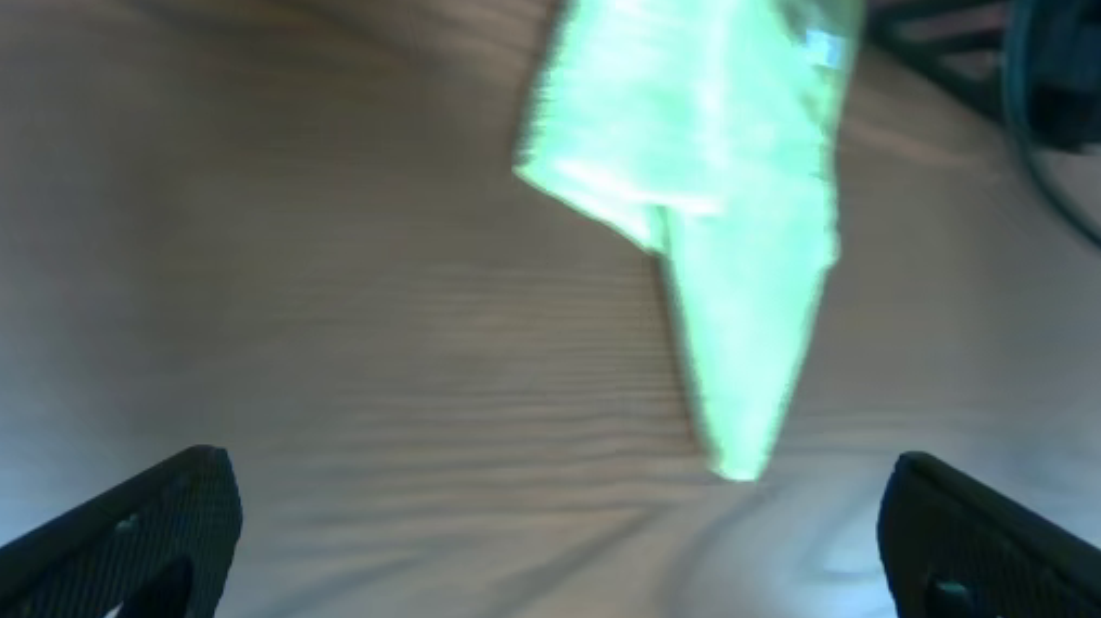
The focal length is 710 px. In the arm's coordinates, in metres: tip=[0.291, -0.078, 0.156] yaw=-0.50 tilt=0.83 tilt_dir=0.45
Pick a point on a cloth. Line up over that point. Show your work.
Cloth: pixel (688, 94)
Going straight down, the gripper lands at: (282, 412)
Error right in the image ~ 0.166 m
Error up in the image ~ 0.142 m
Image right, in the arm's axes = (cos(yaw), sin(yaw)) = (cos(-0.50), sin(-0.50)) = (0.878, -0.479)
Image up, in the arm's axes = (-sin(yaw), cos(yaw)) = (0.479, 0.878)
Move = error right * image right + error up * image up = 0.166 * (0.878, -0.479) + 0.142 * (0.479, 0.878) = (0.214, 0.045) m
Target = tip + move = (0.291, -0.078) + (0.214, 0.045) = (0.505, -0.033) m
Distance to move = sqrt(0.214**2 + 0.045**2) = 0.219 m
Lined up before moving (within 0.02 m)? 0.219 >= 0.02, so no
